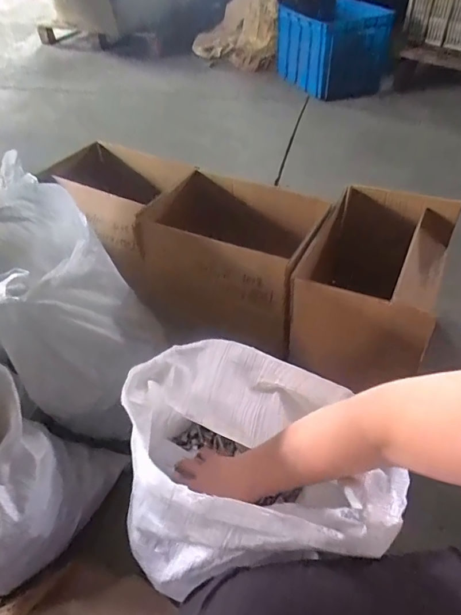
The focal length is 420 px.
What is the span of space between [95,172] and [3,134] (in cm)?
103.0

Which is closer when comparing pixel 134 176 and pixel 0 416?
pixel 0 416

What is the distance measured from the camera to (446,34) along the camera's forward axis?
1.743 m

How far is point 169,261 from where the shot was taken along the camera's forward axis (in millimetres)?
889

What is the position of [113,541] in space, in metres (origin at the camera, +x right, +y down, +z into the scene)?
(-0.190, 0.379, 0.674)

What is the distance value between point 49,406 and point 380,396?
596 mm

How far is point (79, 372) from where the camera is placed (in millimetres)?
690

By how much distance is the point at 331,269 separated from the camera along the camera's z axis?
1.100 m

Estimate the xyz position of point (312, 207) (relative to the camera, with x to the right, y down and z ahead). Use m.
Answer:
(0.176, -0.213, 0.886)

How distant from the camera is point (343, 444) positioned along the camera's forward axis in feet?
1.195

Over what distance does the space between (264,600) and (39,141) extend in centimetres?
202.9

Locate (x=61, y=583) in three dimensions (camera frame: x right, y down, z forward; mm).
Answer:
(-250, 407, 614)

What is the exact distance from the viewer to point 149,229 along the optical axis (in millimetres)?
850

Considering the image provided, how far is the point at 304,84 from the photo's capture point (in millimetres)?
2282

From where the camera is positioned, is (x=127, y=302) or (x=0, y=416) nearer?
(x=0, y=416)

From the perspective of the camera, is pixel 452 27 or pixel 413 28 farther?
pixel 413 28

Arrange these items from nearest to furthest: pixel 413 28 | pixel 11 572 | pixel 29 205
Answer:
pixel 11 572
pixel 29 205
pixel 413 28

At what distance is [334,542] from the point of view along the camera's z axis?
1.140 ft

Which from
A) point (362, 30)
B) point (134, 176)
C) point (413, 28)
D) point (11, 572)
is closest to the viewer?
point (11, 572)

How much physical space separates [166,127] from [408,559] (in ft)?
5.307

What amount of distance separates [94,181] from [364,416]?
107.9cm

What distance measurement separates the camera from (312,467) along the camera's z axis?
0.391 metres

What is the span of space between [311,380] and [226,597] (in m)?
0.245
